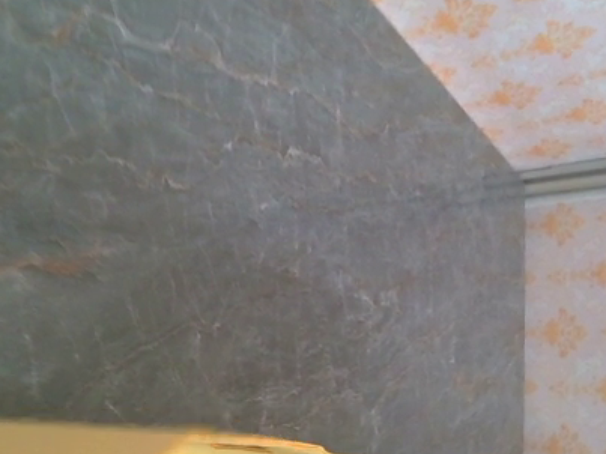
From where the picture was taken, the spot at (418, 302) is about 47 cm away.
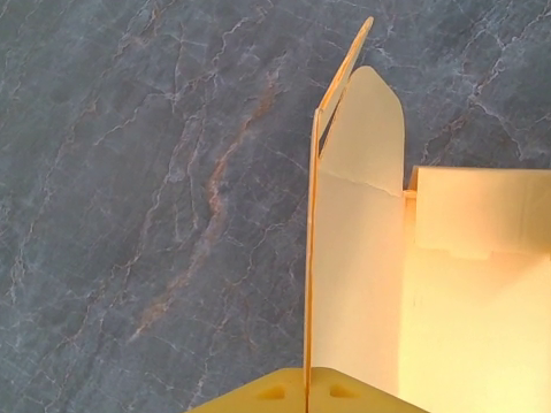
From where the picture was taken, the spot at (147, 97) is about 28 cm away.
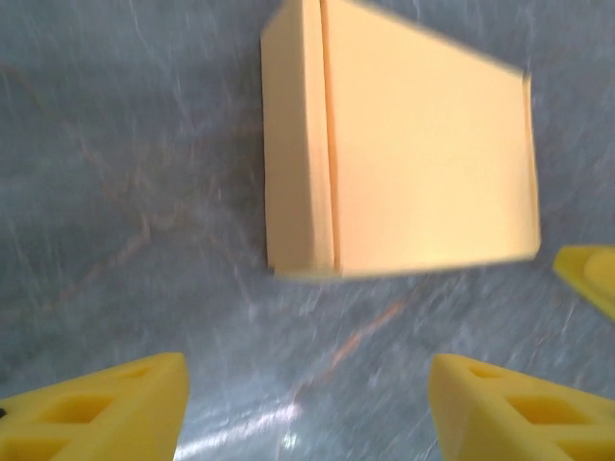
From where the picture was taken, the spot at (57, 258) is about 12 cm away.
